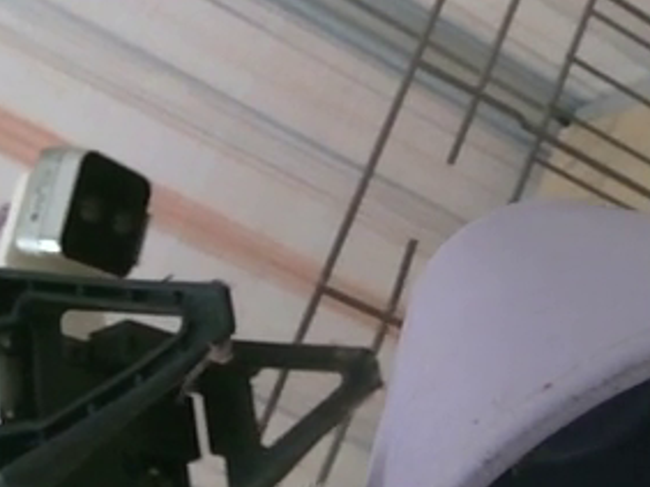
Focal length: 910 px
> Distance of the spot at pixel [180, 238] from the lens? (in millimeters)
It's about 824mm away.
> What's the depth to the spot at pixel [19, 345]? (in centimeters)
I'd estimate 26.5cm.
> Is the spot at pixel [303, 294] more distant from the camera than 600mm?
Yes.
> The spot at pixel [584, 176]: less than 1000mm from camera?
Yes.
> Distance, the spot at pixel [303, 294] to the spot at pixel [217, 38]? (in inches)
Around 9.8in, point to point.
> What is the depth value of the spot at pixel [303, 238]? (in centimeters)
The camera is 85.3cm from the spot at pixel [303, 238].
